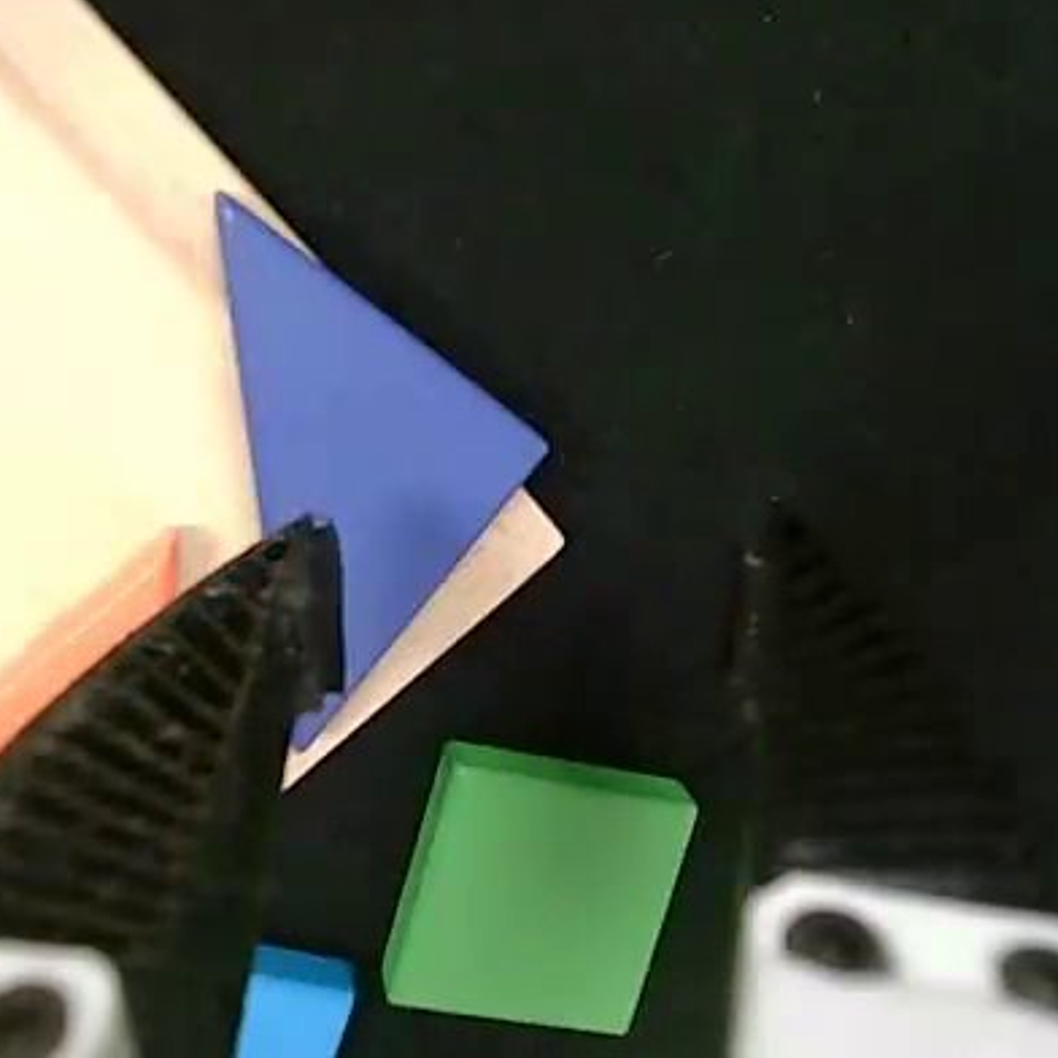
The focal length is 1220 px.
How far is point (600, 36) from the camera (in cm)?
15.1
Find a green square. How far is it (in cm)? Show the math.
Position in the image: (538, 881)
Opposite edges: (407, 870), (665, 916)
Span in the image = √((665 − 407)² + (916 − 870)²) = 262 px
True span ≈ 3.6 cm
Depth = focal length × true span ÷ span in the image = 1220 × 3.6 ÷ 262 = 16.8 cm
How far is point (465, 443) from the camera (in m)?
0.152
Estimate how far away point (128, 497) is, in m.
0.153
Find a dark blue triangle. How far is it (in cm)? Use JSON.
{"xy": [363, 441], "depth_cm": 15.0}
